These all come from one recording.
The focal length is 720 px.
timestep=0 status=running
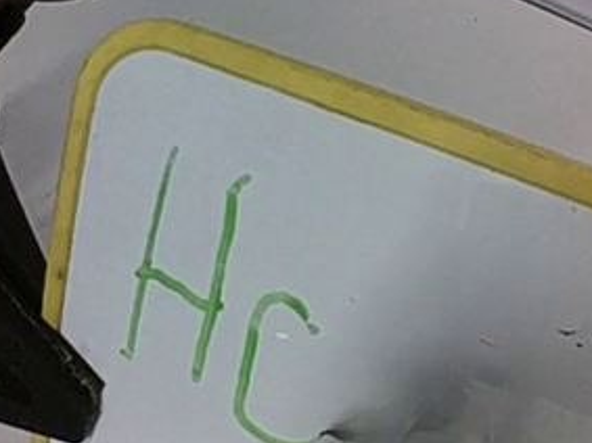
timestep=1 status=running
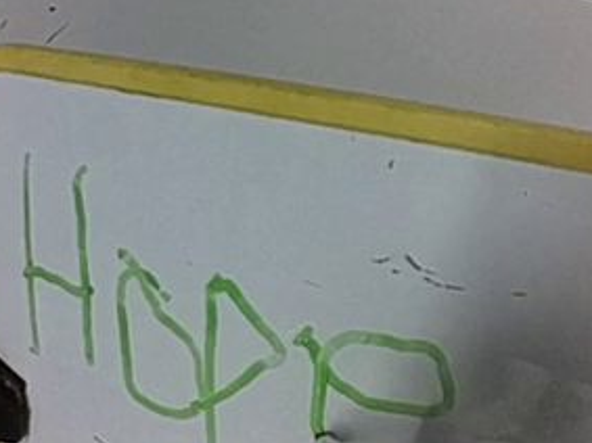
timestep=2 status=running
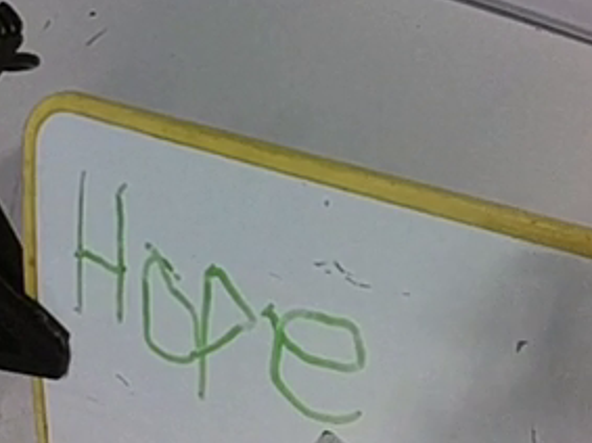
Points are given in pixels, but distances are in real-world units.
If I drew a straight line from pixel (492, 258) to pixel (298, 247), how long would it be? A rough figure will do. Close to 52mm.
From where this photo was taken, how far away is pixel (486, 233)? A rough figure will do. Roughly 168mm.
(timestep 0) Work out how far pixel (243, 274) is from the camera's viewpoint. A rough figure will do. 140mm, roughly.
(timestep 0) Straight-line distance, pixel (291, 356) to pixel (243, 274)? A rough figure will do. Somewhere around 19mm.
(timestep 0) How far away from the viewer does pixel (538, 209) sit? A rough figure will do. Roughly 114mm from the viewpoint.
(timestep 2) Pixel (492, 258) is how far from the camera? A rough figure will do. 169mm from the camera.
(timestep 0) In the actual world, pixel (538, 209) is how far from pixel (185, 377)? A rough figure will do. Just about 83mm.
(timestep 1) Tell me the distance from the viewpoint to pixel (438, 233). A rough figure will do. Approximately 118mm.
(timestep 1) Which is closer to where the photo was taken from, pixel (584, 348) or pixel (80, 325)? Pixel (584, 348) is nearer the lens.
